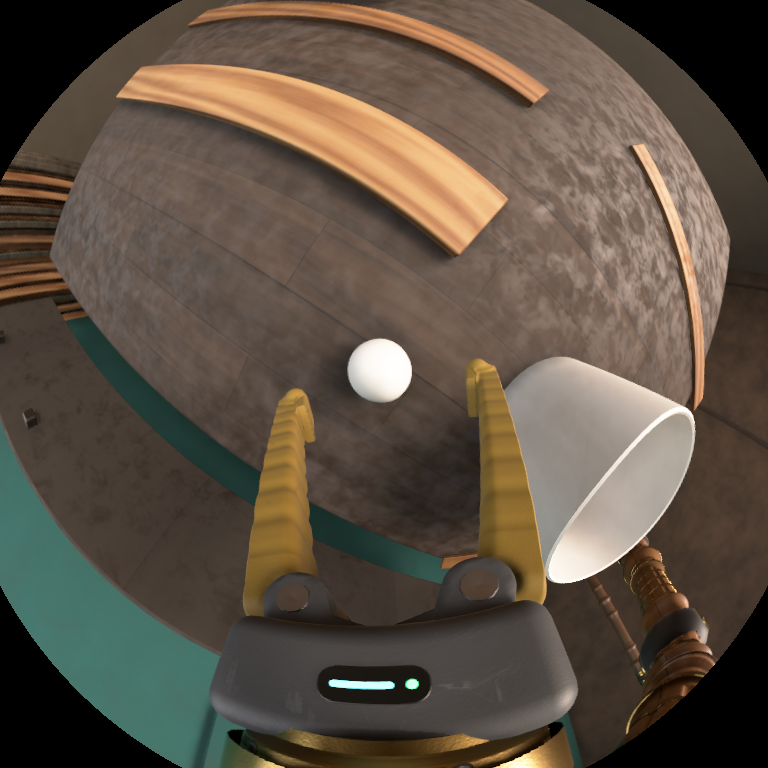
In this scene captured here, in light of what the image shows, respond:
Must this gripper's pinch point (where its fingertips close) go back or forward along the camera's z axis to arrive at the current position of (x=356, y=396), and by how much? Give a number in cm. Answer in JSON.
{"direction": "forward", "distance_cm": 19.5}

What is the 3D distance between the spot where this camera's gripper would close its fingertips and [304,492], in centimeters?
12.9

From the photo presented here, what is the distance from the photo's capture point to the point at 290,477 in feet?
0.359

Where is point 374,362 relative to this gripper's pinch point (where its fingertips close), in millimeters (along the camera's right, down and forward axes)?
(-15, -36, 93)

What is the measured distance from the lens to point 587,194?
306mm

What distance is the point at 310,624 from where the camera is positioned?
36 millimetres

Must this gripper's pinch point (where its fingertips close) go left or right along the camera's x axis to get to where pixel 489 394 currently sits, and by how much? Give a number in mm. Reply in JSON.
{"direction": "right", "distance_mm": 64}

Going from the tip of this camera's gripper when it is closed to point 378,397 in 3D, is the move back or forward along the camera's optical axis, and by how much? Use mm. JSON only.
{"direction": "forward", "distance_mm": 110}

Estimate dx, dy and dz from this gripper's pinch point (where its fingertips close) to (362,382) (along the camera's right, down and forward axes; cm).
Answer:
(-3.1, -1.1, 10.1)

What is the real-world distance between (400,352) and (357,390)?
0.077 metres

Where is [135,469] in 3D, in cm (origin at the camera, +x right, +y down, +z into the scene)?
(-58.7, 20.2, 39.5)

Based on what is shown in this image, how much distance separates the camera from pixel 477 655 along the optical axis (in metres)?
0.024

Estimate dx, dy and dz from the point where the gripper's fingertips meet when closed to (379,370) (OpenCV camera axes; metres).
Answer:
(-0.009, -0.026, 0.092)

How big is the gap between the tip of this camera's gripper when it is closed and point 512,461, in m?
0.151

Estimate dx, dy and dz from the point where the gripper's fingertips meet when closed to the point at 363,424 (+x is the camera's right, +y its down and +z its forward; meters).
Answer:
(-0.038, 0.060, 0.210)

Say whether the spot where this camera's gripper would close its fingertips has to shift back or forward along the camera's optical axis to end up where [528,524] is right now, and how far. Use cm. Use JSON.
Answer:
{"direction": "back", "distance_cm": 17.2}

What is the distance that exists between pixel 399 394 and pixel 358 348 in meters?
0.083

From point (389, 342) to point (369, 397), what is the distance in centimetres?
7.9

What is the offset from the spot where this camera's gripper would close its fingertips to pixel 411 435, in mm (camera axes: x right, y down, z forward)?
(45, 81, 217)

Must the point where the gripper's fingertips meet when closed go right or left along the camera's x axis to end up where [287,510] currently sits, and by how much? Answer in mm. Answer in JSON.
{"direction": "left", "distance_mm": 40}
